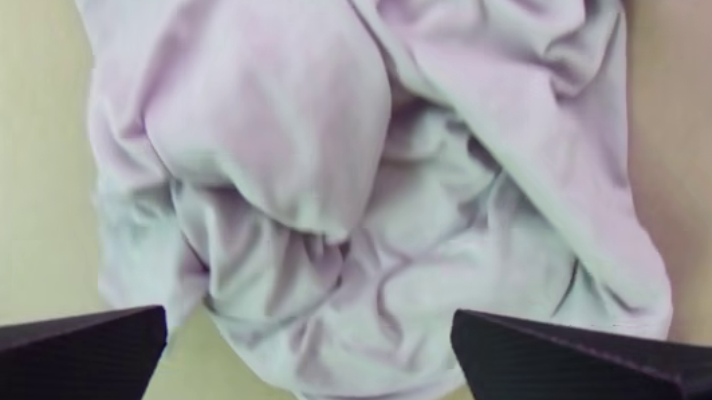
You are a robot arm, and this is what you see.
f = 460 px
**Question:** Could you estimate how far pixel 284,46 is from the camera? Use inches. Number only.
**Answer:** 7.8

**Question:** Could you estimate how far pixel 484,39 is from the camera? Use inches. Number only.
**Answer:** 8.7

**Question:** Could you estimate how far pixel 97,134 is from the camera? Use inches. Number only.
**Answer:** 7.8

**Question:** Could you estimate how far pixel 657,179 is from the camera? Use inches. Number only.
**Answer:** 9.8

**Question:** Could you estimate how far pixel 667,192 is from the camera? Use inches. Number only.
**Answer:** 9.9

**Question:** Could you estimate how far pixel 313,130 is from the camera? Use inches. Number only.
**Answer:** 7.9

